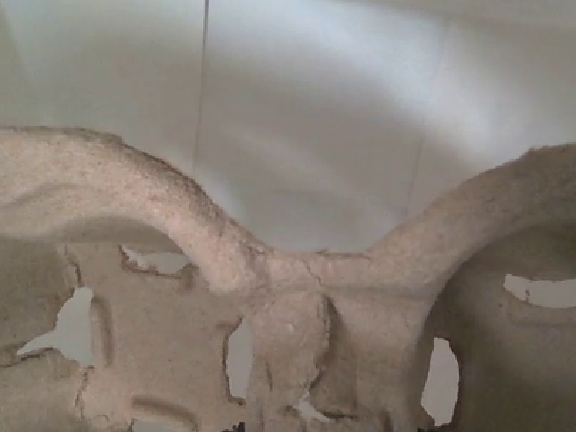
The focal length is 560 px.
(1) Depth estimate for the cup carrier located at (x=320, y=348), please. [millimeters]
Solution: 79 mm.
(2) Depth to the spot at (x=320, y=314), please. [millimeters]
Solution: 79 mm.
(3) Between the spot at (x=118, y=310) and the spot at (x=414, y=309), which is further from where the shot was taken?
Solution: The spot at (x=118, y=310).
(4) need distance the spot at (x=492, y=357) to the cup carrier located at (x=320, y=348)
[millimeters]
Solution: 48 mm.
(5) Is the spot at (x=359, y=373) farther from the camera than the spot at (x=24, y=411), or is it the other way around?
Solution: The spot at (x=24, y=411).
